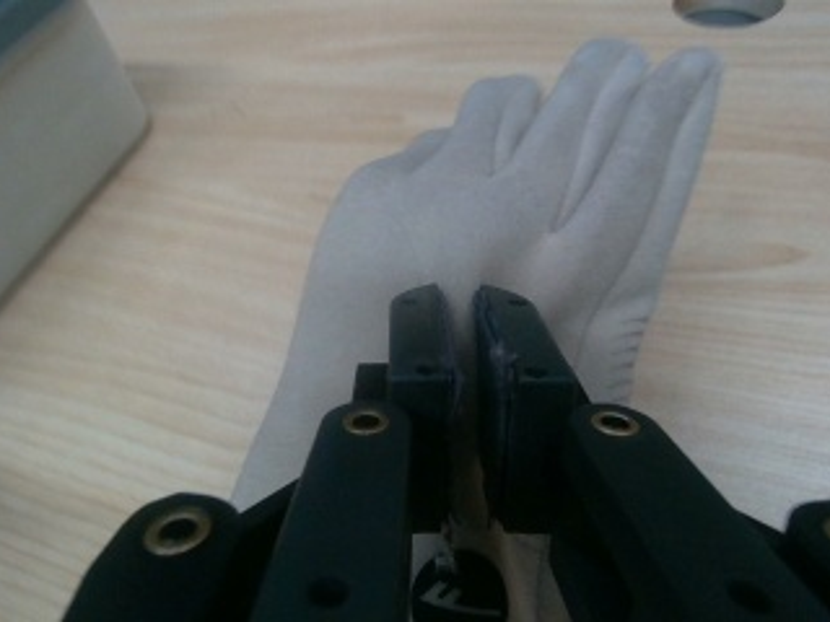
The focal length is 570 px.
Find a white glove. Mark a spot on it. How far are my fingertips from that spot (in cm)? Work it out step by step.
Where the fingertips would meet: at (445, 343), depth ≈ 11.2 cm
White glove: at (530, 200), depth ≈ 16.7 cm
Forward = object depth - fingertip depth = 16.7 - 11.2 = 5.5 cm
Right of the fingertips ≈ 2.9 cm
Down from the fingertips ≈ -3.9 cm
Distance = √(forward² + right² + down²) = √(5.5² + 2.9² + (-3.9)²) = 7.3 cm
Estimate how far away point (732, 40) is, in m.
0.26
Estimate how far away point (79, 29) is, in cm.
25.5
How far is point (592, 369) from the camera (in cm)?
15.8
